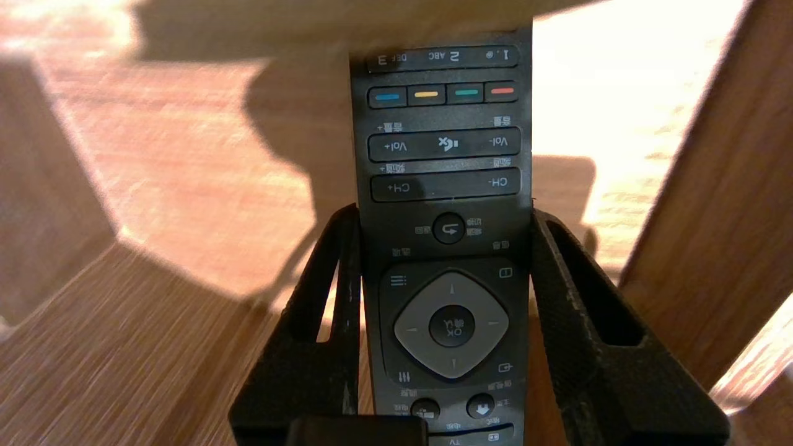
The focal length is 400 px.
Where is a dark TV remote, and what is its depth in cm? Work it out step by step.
Pixel: (446, 155)
Endpoints: (363, 237), (528, 237)
Apparent span = 528 - 363 = 165 px
Actual span ≈ 4.4 cm
Distance = focal length × actual span / apparent span = 400 × 4.4 / 165 = 10.7 cm
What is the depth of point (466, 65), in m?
0.098
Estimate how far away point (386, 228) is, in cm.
10.4
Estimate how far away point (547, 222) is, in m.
0.105
